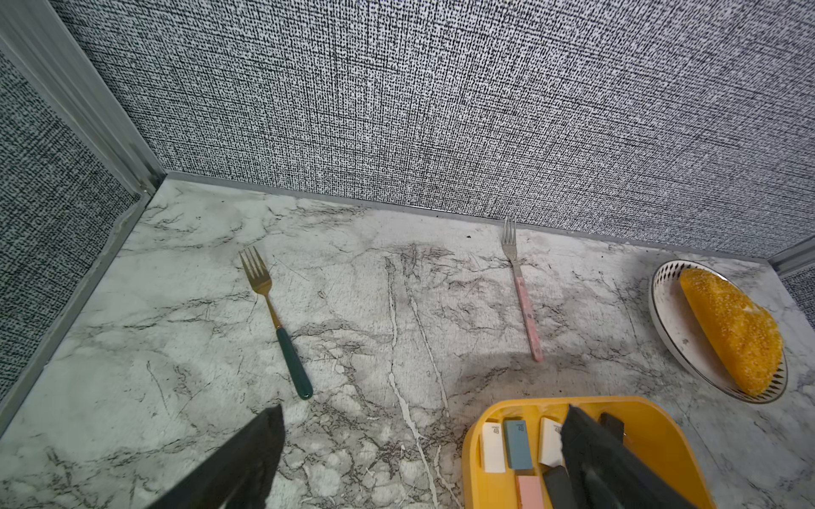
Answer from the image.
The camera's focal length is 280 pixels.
| the blue eraser at [519, 457] from gripper fingertips | 27.5 centimetres |
| the white eraser at [550, 457] offset from gripper (L/R) | 3.8 centimetres right |
| side offset the green-handled fork at [256, 269] | 20.4 centimetres left |
| end-effector offset to the pink eraser at [530, 493] | 11.7 centimetres right / 24.6 centimetres down / 9.6 centimetres forward |
